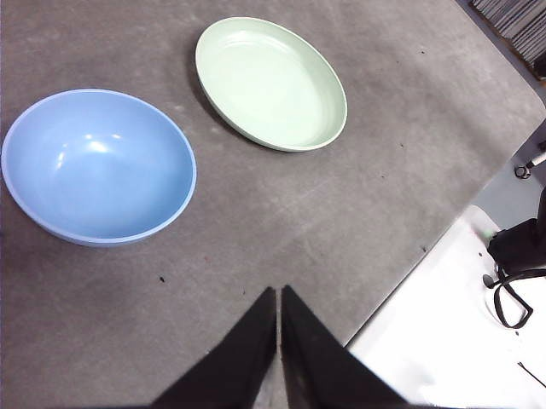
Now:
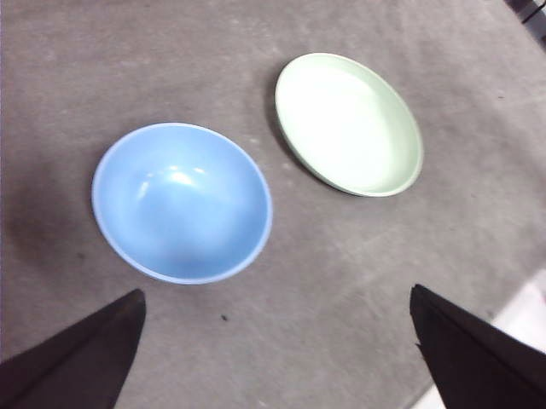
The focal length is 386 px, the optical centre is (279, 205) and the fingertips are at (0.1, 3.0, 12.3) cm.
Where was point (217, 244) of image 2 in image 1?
[141, 207]
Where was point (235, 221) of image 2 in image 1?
[159, 183]
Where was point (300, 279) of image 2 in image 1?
[238, 235]
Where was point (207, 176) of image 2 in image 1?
[125, 142]
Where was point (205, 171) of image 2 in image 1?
[122, 137]
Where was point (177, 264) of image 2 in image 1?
[104, 229]
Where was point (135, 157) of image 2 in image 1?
[45, 127]
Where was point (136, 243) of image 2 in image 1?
[56, 212]
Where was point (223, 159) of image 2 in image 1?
[140, 122]
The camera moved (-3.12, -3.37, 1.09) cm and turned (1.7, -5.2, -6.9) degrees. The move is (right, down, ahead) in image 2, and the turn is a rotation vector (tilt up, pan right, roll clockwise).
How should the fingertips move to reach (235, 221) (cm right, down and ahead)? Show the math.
Same point in image 1: (159, 183)
Lens distortion: small
Corrected for the turn = (159, 183) rotated by (-1.7, 5.2, 6.9) degrees = (199, 183)
Parallax in y = 183 − 221 = -38 px
Pixels from centre = 183 − 205 = -22 px
Depth = (focal length × move down − pixels from centre × move ahead) / parallax = (386 × (-3.37) − (-22) × 1.09) / (-38) = (-1300.82 − (-23.98)) / (-38) = -1276.84 / (-38) = 33.6 cm
Right of the camera = (x − centre x) × depth / focal length = (235 − 279) × 33.6 / 386 = -3.8 cm
Down from the camera = (y − centre y) × depth / focal length = (221 − 205) × 33.6 / 386 = 1.4 cm
Offset = (right, down, depth) − fingertips = (-3.8, 1.4, 33.6) − (0.1, 3.0, 12.3) = (-3.9, -1.6, 21.3) cm
Between the fingers? no
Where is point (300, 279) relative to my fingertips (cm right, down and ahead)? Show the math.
Same point in image 1: (238, 235)
Lens distortion: small
Corrected for the turn = (238, 235) rotated by (-1.7, 5.2, 6.9) degrees = (269, 243)
Parallax in y = 243 − 279 = -36 px
Pixels from centre = 243 − 205 = 38 px
Depth = (focal length × move down − pixels from centre × move ahead) / parallax = (386 × (-3.37) − 38 × 1.09) / (-36) = (-1300.82 − 41.42) / (-36) = -1342.24 / (-36) = 37.3 cm
Right of the camera = (x − centre x) × depth / focal length = (300 − 279) × 37.3 / 386 = 2.0 cm
Down from the camera = (y − centre y) × depth / focal length = (279 − 205) × 37.3 / 386 = 7.2 cm
Offset = (right, down, depth) − fingertips = (2.0, 7.2, 37.3) − (0.1, 3.0, 12.3) = (1.9, 4.2, 25.0) cm
Between the fingers? no
